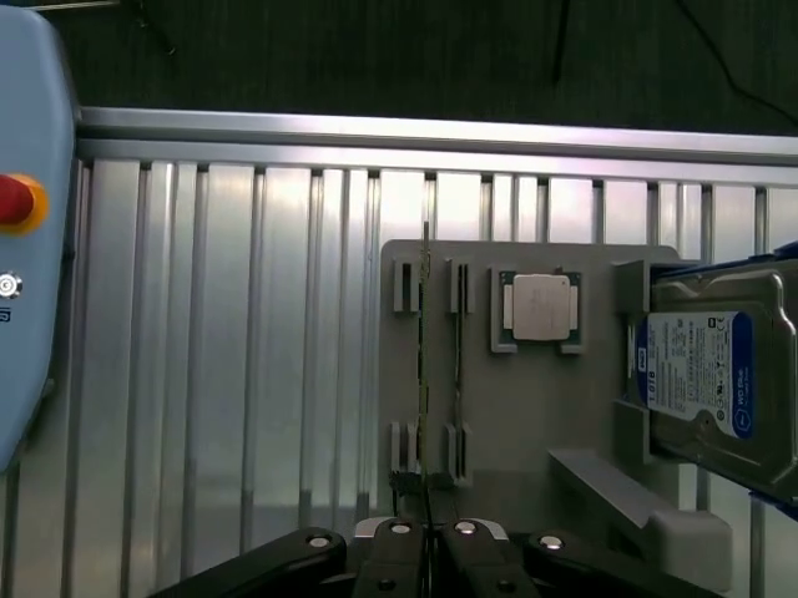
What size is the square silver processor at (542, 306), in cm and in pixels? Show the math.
Real span ≈ 4.4 cm
Edges: (542, 274), (542, 340)
Span in the image = 340 - 274 = 66 px
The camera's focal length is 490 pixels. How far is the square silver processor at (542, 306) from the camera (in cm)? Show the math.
Distance from the camera = focal length · real span / span in the image = 490 · 4.4 / 66 = 32.7 cm
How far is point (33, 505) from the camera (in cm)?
32.5
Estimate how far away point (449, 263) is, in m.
0.335
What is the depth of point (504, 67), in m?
1.204
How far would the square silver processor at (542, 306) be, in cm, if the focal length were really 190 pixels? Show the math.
Distance from the camera = focal length · real span / span in the image = 190 · 4.4 / 66 = 12.7 cm
